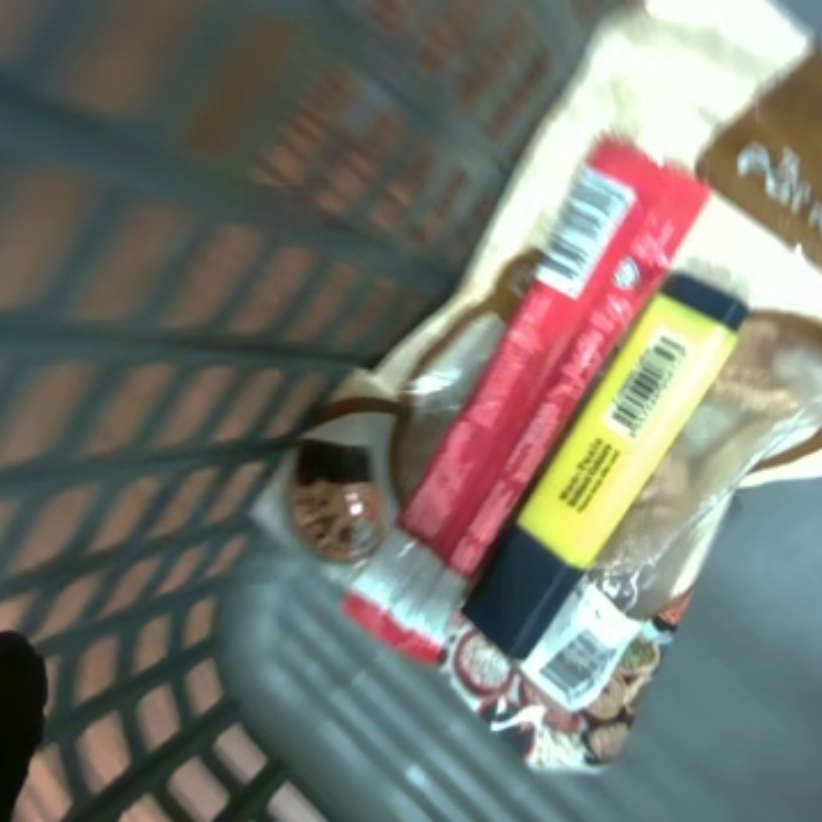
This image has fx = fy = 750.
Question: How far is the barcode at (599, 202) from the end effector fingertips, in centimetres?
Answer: 14.4

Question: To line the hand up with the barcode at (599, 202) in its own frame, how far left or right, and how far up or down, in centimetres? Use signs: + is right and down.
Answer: [4.7, -3.6]

